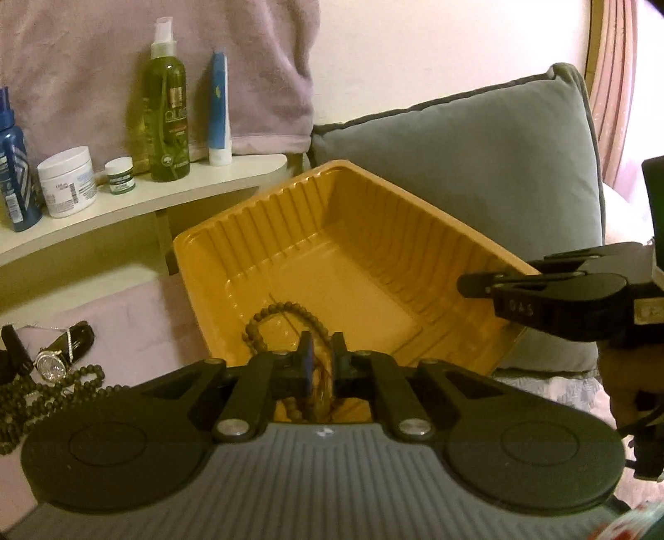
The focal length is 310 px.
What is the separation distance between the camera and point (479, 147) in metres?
0.274

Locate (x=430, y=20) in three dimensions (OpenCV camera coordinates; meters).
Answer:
(0.207, -0.477, 0.447)

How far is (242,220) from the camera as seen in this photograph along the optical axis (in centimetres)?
29.9

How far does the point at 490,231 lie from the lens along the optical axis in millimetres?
279

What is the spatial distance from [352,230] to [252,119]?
0.607ft

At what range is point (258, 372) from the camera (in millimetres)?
86

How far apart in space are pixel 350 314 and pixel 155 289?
19.9cm

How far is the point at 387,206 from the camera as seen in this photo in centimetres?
28.2

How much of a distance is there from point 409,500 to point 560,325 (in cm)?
12.0

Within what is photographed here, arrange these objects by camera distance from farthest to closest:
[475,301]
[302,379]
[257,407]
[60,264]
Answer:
[60,264]
[475,301]
[302,379]
[257,407]

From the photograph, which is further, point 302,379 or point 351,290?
point 351,290

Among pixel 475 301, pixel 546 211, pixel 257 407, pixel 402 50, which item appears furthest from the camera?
pixel 402 50

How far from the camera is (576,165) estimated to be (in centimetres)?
23.7

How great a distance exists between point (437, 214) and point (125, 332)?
0.957 feet

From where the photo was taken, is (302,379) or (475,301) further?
(475,301)

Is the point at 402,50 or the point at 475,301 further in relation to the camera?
the point at 402,50

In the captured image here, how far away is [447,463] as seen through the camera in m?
0.047

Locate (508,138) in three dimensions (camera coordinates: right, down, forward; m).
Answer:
(0.187, -0.127, 0.258)

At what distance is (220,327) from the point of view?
0.682ft

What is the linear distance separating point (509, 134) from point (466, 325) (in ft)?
0.649

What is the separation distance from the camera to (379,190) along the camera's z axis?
0.285 m

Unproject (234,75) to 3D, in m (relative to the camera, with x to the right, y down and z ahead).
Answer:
(-0.104, -0.216, 0.301)

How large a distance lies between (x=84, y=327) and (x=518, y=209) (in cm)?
42.9
